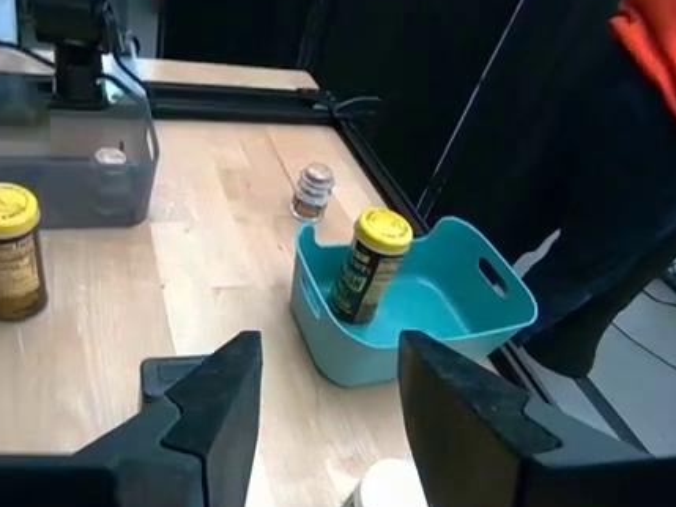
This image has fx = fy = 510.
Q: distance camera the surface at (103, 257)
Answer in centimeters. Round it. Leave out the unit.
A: 46
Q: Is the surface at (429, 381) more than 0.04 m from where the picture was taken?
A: Yep.
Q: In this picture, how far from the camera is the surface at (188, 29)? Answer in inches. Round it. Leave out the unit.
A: 56
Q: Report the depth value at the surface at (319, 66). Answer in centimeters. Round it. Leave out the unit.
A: 141
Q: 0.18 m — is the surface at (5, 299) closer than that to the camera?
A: Nope.
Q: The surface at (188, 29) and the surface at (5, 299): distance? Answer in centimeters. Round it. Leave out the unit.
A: 128
